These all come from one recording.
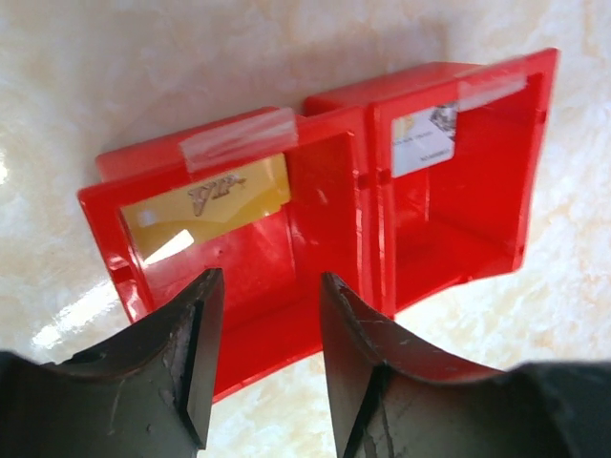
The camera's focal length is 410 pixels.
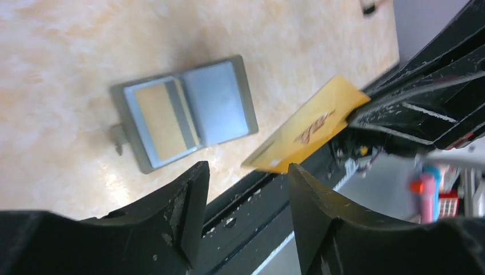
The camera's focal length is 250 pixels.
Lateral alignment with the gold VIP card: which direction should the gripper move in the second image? Right
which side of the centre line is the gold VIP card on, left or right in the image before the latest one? Left
